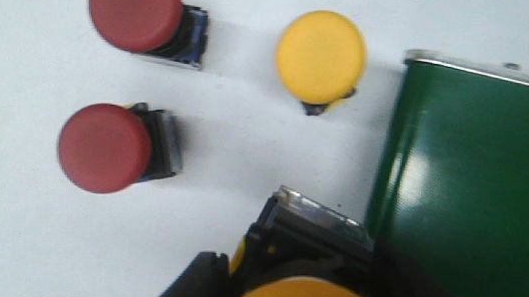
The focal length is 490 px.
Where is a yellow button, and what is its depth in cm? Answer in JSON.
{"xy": [320, 53], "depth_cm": 20.4}
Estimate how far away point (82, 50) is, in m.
0.280
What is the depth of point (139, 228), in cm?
28.6
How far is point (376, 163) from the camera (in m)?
0.283
